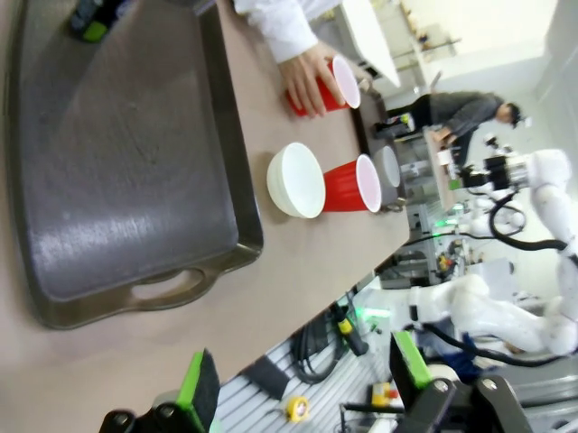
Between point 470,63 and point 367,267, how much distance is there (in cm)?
393.9

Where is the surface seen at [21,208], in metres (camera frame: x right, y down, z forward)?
(-0.216, -0.012, 0.210)

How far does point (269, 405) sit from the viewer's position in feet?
2.059

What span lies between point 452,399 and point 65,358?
0.929 feet

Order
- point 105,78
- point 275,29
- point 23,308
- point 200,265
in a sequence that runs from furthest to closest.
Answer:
point 275,29 > point 200,265 > point 105,78 > point 23,308

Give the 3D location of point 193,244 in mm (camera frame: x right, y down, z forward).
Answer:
(-103, 24, 372)

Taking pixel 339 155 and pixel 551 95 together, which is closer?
pixel 339 155

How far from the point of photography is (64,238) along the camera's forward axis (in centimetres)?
24.5

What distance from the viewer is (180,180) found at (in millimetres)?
366

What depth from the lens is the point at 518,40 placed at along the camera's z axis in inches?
111.04

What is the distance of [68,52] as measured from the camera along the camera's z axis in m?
0.250

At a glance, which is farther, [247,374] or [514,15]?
[514,15]

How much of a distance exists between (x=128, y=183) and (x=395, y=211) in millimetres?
790

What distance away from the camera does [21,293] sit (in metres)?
0.202

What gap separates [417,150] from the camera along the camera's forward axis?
252.3 centimetres

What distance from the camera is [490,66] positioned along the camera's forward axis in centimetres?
315.5

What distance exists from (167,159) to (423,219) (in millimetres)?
2403

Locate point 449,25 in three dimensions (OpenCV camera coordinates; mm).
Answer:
(2045, -2421, 3121)

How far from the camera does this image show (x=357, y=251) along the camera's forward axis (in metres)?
0.699

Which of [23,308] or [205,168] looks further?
[205,168]

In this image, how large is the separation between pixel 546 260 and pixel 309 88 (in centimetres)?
427.7

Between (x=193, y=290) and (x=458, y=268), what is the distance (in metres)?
2.884

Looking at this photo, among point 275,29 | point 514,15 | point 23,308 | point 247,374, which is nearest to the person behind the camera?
point 23,308
